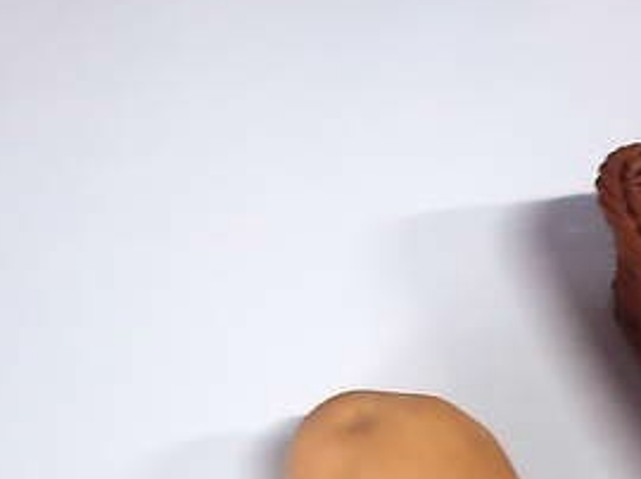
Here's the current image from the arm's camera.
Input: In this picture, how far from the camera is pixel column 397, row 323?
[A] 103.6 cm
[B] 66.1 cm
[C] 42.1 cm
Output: C
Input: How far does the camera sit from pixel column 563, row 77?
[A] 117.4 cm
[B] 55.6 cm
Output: B
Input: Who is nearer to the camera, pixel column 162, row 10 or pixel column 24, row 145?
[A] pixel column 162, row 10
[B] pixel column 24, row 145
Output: B
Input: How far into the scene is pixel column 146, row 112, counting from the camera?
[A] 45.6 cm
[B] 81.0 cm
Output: A
